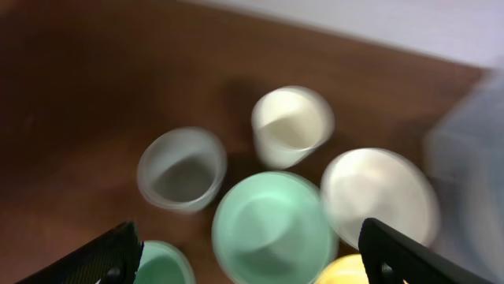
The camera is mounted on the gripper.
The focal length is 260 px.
Report the horizontal and vertical correction that brings the gripper in line with the green cup at pixel (273, 239). Tell me briefly.
Slide 24 millimeters right and 157 millimeters down.

